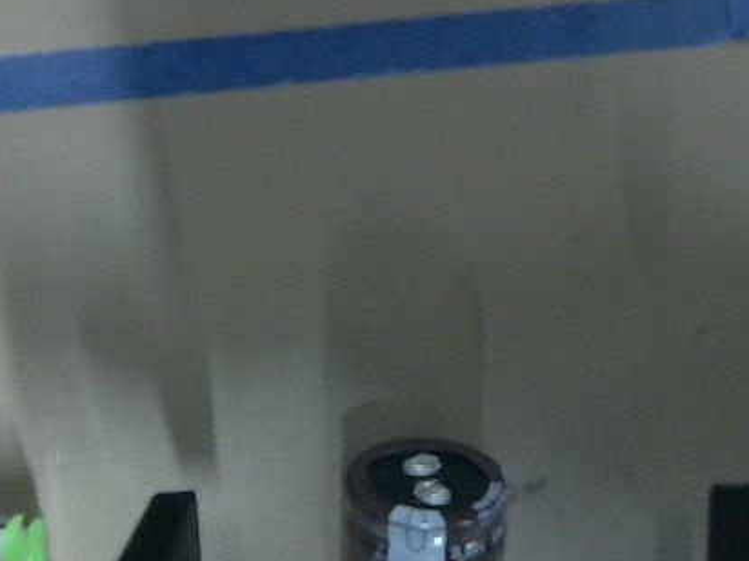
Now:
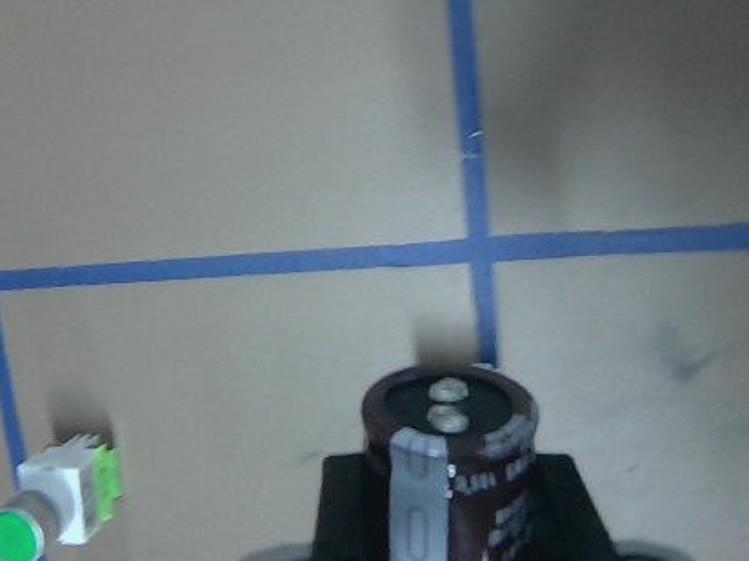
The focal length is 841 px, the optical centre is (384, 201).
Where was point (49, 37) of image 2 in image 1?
out of view
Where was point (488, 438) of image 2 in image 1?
moved
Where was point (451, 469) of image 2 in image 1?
moved
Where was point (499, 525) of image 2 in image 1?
moved
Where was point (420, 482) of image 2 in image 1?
moved
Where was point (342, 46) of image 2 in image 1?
out of view
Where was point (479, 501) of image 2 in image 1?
moved
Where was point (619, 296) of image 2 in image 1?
out of view
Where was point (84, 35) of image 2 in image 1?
out of view
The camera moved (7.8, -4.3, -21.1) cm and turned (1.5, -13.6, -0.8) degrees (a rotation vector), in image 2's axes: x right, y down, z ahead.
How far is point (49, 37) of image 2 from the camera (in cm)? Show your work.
Match in image 1: out of view, so can't triangulate
Estimated depth ≈ 36.8 cm
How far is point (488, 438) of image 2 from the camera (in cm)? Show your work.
Match in image 1: it moved, so can't triangulate
Estimated depth ≈ 14.1 cm
